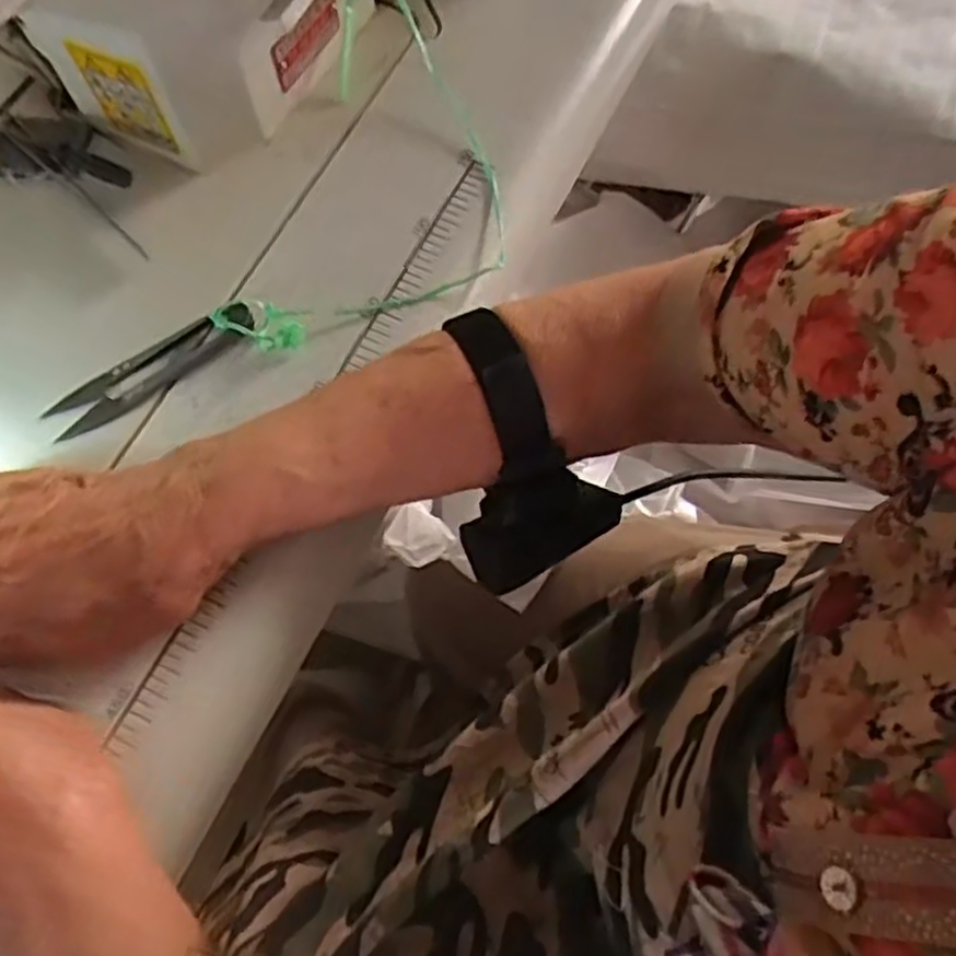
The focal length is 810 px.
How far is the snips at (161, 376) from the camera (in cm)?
36.4
